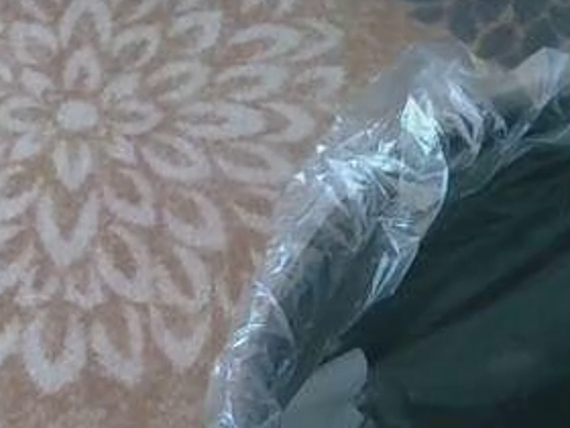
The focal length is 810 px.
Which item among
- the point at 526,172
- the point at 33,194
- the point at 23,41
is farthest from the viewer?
the point at 23,41

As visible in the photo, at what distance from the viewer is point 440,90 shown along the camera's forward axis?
0.615ft

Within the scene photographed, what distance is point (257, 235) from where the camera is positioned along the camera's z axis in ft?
1.870

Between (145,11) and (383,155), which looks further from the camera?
(145,11)

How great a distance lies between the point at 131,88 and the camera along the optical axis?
2.049 ft

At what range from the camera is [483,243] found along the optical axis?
0.212 m

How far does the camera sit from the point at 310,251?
0.170 metres

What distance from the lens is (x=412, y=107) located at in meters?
0.186

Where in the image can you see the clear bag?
[371,196]

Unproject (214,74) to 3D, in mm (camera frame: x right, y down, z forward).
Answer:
(-57, -109, 646)

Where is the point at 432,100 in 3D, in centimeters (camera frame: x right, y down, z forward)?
(3.2, -2.4, 18.6)

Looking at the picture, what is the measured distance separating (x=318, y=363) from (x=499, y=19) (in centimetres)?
60.5

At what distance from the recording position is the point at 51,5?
659mm

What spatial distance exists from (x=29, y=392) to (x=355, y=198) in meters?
0.364

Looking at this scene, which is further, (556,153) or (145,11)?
(145,11)

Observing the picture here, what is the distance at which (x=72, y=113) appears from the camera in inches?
23.69

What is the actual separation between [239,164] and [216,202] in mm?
39
